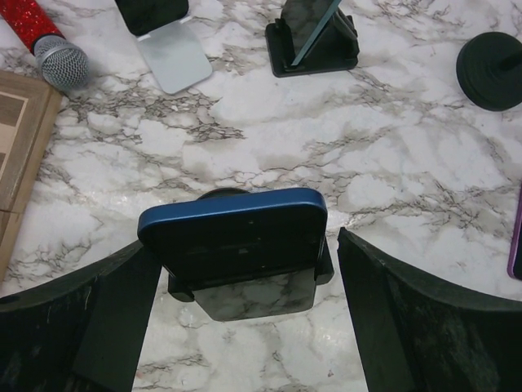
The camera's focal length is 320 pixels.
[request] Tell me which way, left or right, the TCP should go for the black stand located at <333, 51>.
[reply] Right
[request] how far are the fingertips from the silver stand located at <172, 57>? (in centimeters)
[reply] ~32.0 cm
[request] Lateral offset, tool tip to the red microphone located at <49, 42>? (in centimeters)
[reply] 21.5 cm left
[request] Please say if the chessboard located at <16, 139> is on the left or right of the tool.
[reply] Left
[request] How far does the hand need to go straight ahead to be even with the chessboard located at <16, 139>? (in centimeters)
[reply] ~18.4 cm
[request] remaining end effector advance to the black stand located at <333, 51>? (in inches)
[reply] ~12.9 in
